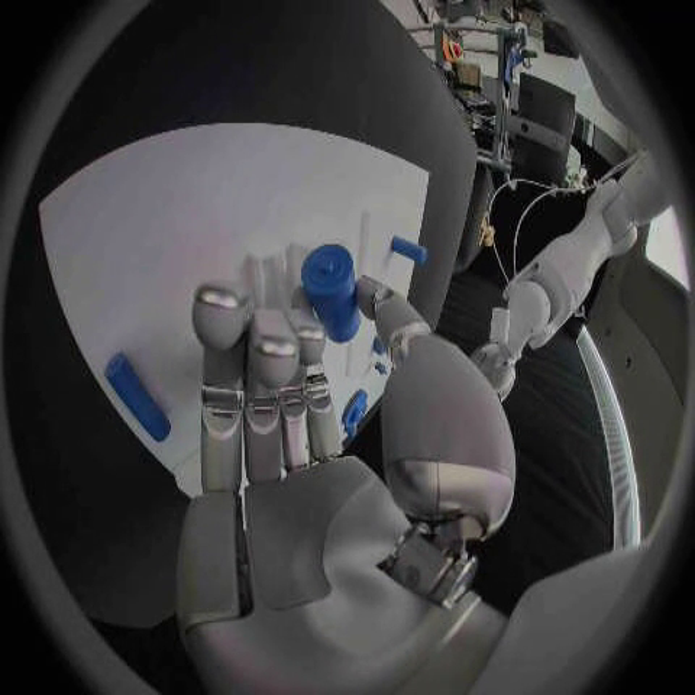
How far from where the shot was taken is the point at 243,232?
0.322 ft

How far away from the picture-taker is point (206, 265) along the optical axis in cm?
9.0

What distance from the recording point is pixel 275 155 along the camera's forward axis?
9.0cm

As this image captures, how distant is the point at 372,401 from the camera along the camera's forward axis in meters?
0.410

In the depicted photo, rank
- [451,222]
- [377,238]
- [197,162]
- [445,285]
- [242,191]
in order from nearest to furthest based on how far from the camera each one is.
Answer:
[197,162]
[242,191]
[377,238]
[451,222]
[445,285]

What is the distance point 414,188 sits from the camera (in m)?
0.209

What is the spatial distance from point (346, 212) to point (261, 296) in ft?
0.292

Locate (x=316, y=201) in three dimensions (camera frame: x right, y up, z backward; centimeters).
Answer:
(-1.8, 8.3, -12.4)

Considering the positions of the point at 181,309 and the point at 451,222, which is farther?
the point at 451,222

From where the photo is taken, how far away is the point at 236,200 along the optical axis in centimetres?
8.7

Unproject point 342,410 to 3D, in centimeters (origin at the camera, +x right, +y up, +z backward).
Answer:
(0.2, -8.2, -30.2)

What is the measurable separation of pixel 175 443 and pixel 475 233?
1.615 m

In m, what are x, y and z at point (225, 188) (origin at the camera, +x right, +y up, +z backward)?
(-0.062, 0.067, -0.080)

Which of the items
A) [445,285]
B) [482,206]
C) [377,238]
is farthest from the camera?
[482,206]

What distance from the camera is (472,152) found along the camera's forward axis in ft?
1.152

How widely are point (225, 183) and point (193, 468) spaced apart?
17.5 centimetres

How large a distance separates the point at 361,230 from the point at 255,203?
102 millimetres

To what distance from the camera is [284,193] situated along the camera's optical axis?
0.345 feet

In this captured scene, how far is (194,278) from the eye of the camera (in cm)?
8.7

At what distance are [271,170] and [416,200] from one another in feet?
0.676

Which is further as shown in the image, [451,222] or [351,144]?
[451,222]

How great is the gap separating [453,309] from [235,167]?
201.3 centimetres
